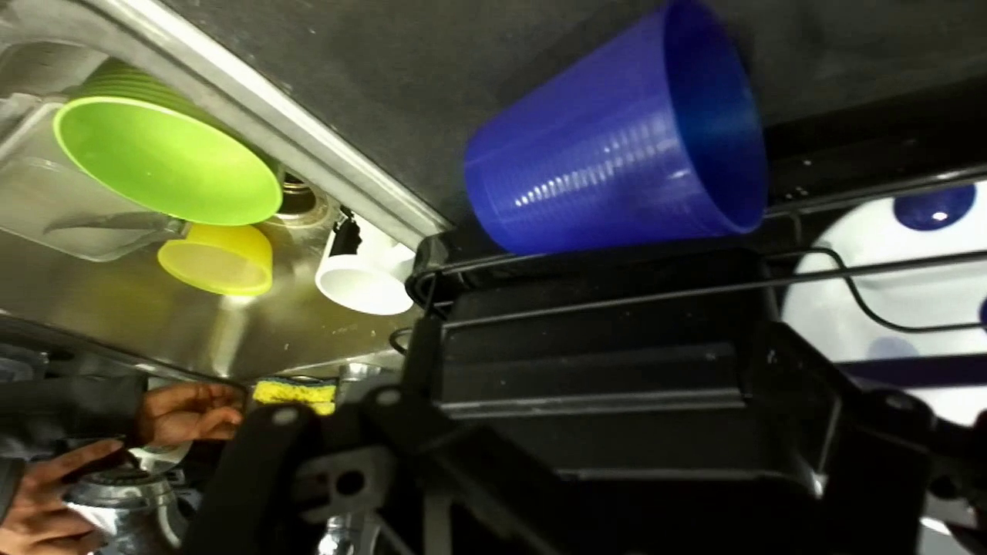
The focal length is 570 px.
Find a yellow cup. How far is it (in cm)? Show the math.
Location: (219, 257)
Opposite edges: (157, 259), (273, 261)
Span in pixels = √((273 - 157)² + (261 - 259)²) = 116 px
Physical span ≈ 12.0 cm
Depth = focal length × physical span / span in pixels = 570 × 12.0 / 116 = 59.0 cm
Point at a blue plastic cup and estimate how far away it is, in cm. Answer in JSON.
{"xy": [594, 146], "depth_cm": 18.0}
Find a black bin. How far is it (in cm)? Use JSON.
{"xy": [594, 378], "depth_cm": 20.9}
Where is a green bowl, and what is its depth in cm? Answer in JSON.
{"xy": [166, 162], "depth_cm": 40.4}
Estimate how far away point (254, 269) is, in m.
0.631
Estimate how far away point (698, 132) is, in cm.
20.8
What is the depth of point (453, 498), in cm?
9.2
